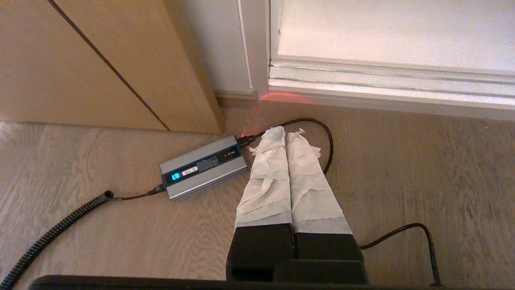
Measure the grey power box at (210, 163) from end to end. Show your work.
True span ≈ 22.1 cm
Endpoints: (163, 184), (240, 151)
Span in the image = √((240 − 163)² + (184 − 151)²) = 84 px
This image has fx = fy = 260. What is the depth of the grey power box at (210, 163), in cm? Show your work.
Distance = focal length × true span ÷ span in the image = 260 × 22.1 ÷ 84 = 68.4 cm
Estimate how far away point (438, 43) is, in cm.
76.8
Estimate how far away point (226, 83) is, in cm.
73.2
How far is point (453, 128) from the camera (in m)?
0.766
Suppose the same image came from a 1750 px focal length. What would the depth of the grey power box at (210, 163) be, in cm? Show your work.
Distance = focal length × true span ÷ span in the image = 1750 × 22.1 ÷ 84 = 460.4 cm
